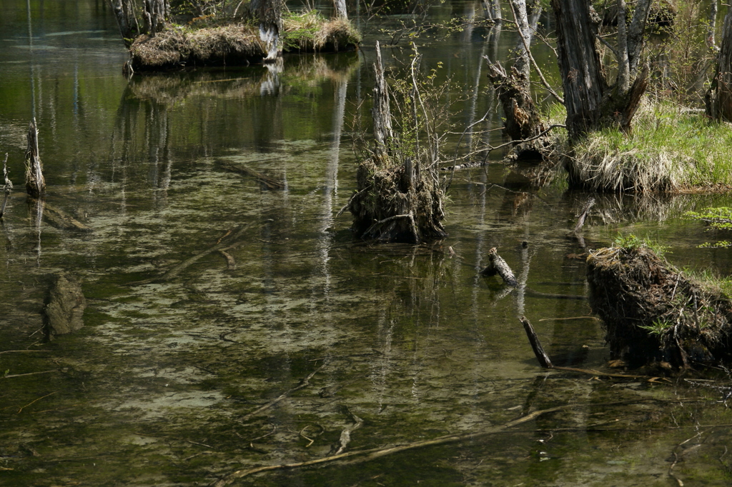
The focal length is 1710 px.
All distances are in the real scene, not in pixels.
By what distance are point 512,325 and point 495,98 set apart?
20262 mm

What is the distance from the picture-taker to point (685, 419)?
30.6ft

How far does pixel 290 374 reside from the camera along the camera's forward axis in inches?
430

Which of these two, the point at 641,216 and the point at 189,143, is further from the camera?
the point at 189,143

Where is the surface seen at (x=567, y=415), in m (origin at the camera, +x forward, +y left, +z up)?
(9.57, -1.13, -0.97)

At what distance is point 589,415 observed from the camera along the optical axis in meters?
9.54

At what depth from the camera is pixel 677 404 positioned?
380 inches

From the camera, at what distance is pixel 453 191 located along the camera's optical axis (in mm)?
21187

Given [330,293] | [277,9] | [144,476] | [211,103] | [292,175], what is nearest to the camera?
[144,476]

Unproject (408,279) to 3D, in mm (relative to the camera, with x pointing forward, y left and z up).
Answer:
(14711, -366, -310)

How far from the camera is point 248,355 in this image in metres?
11.5

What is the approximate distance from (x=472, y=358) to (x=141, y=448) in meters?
2.96

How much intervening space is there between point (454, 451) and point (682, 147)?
41.6ft

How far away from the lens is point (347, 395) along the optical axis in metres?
10.3

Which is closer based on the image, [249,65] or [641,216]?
[641,216]

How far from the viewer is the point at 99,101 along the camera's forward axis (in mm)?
34656

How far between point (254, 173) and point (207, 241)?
19.8 feet

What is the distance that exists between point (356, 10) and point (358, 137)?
5518cm

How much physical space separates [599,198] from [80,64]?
27.4 m

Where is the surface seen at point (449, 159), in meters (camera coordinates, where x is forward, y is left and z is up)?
(22.16, -1.09, 1.09)

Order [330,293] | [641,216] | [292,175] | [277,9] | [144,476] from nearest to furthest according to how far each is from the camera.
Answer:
[144,476] → [330,293] → [641,216] → [292,175] → [277,9]

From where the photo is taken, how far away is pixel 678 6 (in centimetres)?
3137
